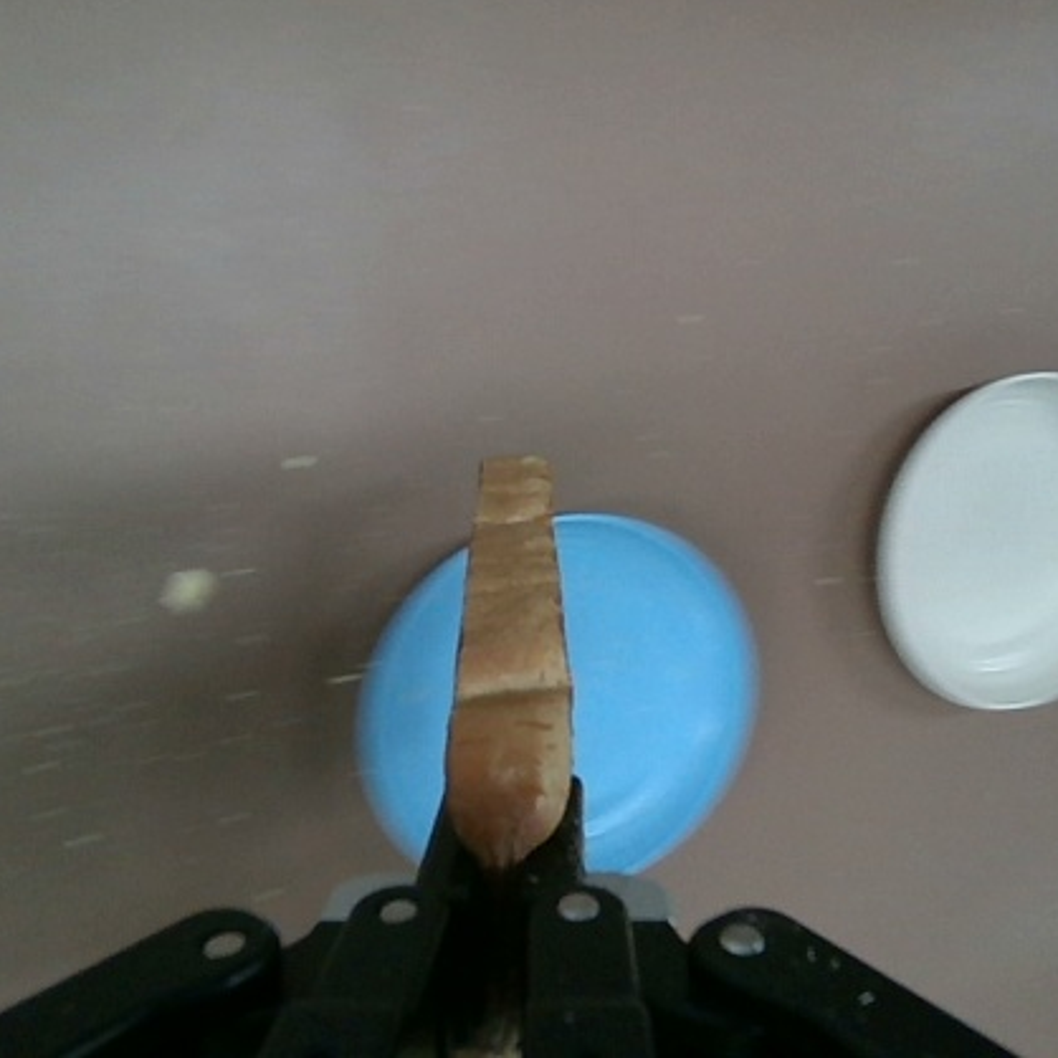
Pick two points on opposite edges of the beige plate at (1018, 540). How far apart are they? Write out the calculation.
True size ≈ 19.8 cm
Edges: (1023, 375), (1023, 707)
Size in the image = 707 - 375 = 332 px
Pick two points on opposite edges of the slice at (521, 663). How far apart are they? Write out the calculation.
True size ≈ 1.7 cm
Edges: (458, 660), (567, 666)
Size in the image = √((567 - 458)² + (666 - 660)²) = 109 px
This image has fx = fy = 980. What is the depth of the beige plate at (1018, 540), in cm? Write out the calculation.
Distance from the camera = focal length · true size / size in the image = 980 · 19.8 / 332 = 58.4 cm
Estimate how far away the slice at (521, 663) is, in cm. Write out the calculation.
Distance from the camera = focal length · true size / size in the image = 980 · 1.7 / 109 = 15.3 cm
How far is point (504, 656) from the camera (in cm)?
15.7
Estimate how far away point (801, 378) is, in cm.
53.0
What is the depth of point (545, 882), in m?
0.13
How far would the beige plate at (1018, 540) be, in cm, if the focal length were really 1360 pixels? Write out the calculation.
Distance from the camera = focal length · true size / size in the image = 1360 · 19.8 / 332 = 81.1 cm
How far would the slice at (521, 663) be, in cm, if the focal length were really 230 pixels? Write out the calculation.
Distance from the camera = focal length · true size / size in the image = 230 · 1.7 / 109 = 3.6 cm
